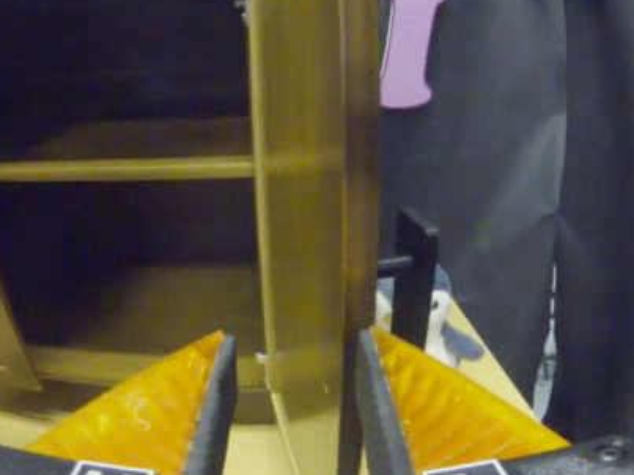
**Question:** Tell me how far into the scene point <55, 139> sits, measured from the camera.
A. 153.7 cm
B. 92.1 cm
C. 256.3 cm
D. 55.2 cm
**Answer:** D. 55.2 cm

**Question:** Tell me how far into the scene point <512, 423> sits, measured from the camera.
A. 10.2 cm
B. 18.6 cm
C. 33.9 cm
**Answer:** A. 10.2 cm

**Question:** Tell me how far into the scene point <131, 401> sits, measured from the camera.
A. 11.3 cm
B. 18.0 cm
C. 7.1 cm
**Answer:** A. 11.3 cm

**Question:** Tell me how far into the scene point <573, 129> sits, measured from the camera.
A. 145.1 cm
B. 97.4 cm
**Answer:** B. 97.4 cm

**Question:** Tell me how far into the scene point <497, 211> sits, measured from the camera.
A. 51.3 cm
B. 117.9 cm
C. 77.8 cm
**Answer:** B. 117.9 cm

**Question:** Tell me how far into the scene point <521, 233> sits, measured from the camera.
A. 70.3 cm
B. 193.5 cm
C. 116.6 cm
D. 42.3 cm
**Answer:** C. 116.6 cm

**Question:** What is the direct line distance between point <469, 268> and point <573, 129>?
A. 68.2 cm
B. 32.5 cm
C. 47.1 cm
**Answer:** C. 47.1 cm

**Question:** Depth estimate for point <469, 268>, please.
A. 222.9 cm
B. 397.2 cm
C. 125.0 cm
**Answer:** C. 125.0 cm

